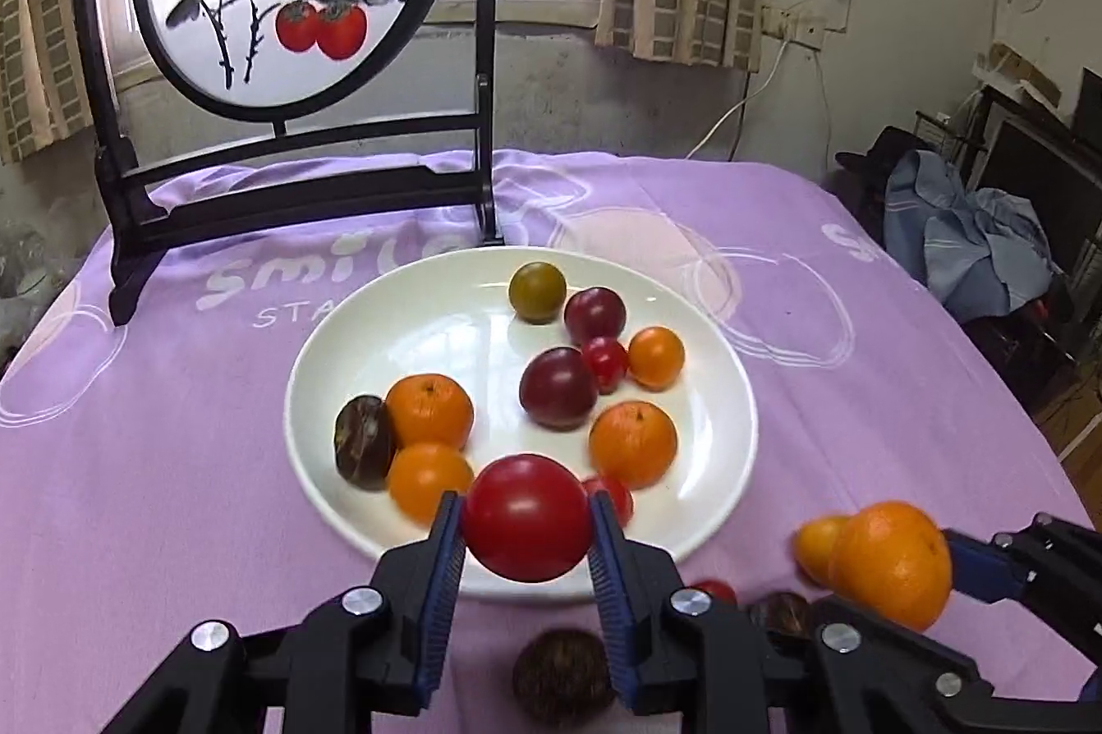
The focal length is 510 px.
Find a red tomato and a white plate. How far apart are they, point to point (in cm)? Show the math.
Red tomato: at (524, 511), depth ≈ 10.7 cm
White plate: at (438, 314), depth ≈ 33.8 cm
Gap in the image plane ≈ 9.4 cm
Depth gap = 33.8 - 10.7 = 23.1 cm
Straight-line distance = sqrt(gap in the image plane^2 + depth gap^2) = sqrt(9.4^2 + 23.1^2) = 24.9 cm
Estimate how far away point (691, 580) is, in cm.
22.1
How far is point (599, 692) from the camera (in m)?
0.169
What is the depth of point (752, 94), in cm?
94.9
